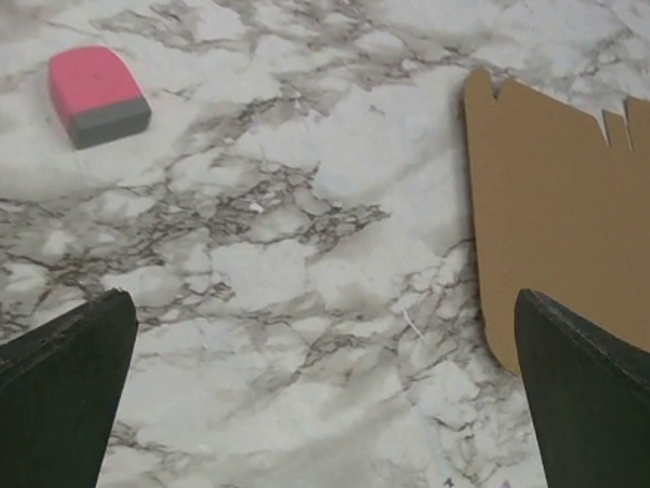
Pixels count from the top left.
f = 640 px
Moving the pink eraser so it sits at the cardboard seen at <622, 224>: farther from the camera, or closer to the camera?
=> Farther
Tell me: right or left, which direction moves the gripper away from the cardboard seen at <622, 224>?
=> Left
To get the cardboard seen at <622, 224> over to the pink eraser, would it have to go right or left in the image?
=> Left
With respect to the image's vertical axis, is the pink eraser displaced down or up from the cardboard seen at <622, 224>?
=> Up
